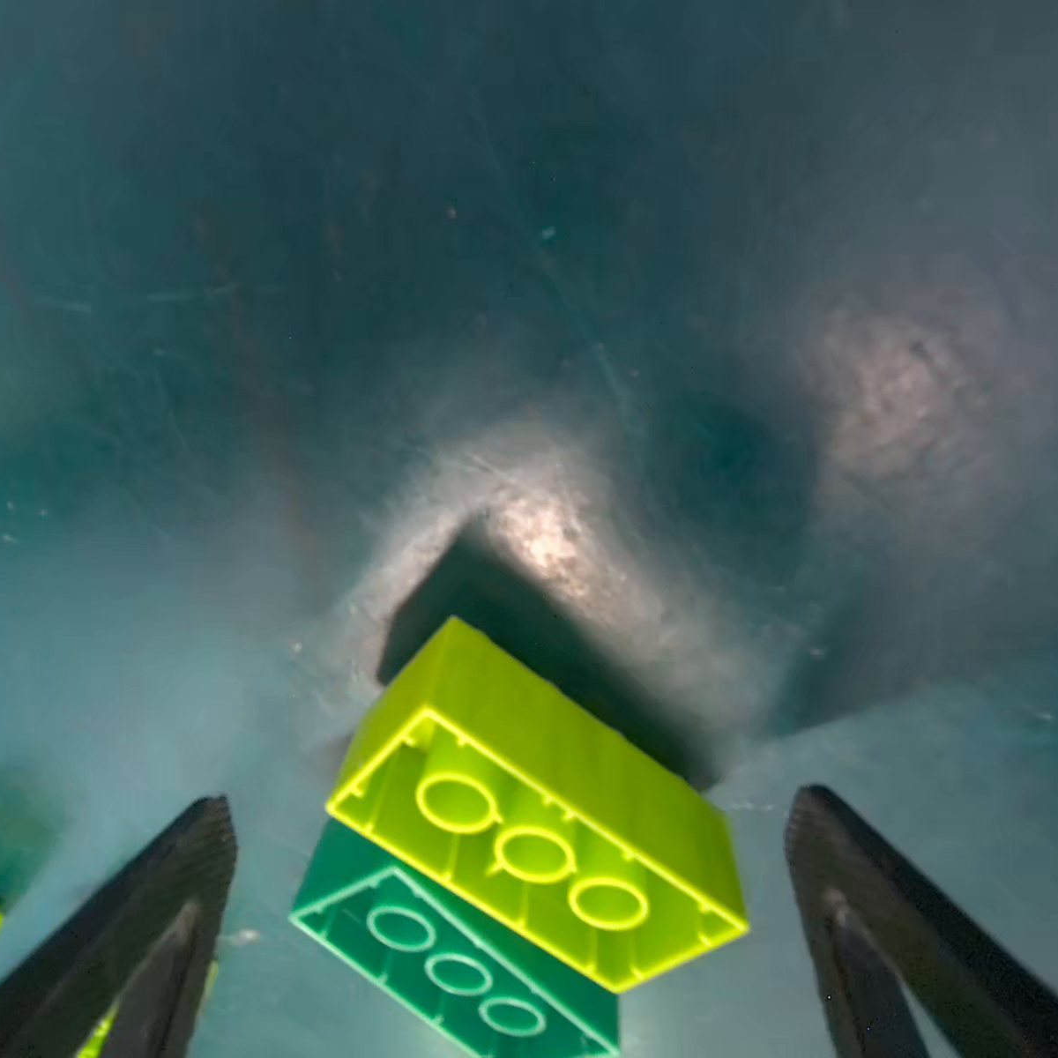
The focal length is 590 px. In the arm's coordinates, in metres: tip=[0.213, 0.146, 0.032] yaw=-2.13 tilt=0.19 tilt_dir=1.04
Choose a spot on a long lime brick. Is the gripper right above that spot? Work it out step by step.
Long lime brick: pixel (555, 724)
Where the gripper would land: (484, 813)
Gap right in the picture: about 0.010 m
Gap up in the picture: about 0.011 m
Picture right, in the arm's axes = (cos(yaw), sin(yaw)) = (cos(-2.13), sin(-2.13)) = (-0.531, -0.848)
Picture up, in the arm's axes = (-sin(yaw), cos(yaw)) = (0.848, -0.531)
Move = gap right * picture right + gap up * picture up = 0.010 * (-0.531, -0.848) + 0.011 * (0.848, -0.531) = (0.004, -0.014) m
New position = tip + move = (0.213, 0.146) + (0.004, -0.014) = (0.217, 0.132) m
Length of the move = sqrt(0.004^2 + (-0.014)^2) = 0.015 m
Lined up (within 0.02 m)? 0.015 < 0.02, so yes
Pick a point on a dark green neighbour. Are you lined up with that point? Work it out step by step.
Dark green neighbour: pixel (451, 975)
Where the gripper would land: (484, 813)
Gap right in the picture: about -0.007 m
Gap up in the picture: about -0.049 m
Picture right, in the arm's axes = (cos(yaw), sin(yaw)) = (cos(-2.13), sin(-2.13)) = (-0.531, -0.848)
Picture up, in the arm's axes = (-sin(yaw), cos(yaw)) = (0.848, -0.531)
Move = gap right * picture right + gap up * picture up = -0.007 * (-0.531, -0.848) + (-0.049) * (0.848, -0.531) = (-0.038, 0.032) m
New position = tip + move = (0.213, 0.146) + (-0.038, 0.032) = (0.175, 0.178) m
Length of the move = sqrt((-0.038)^2 + 0.032^2) = 0.050 m
Lined up (within 0.02 m)? 0.050 >= 0.02, so no
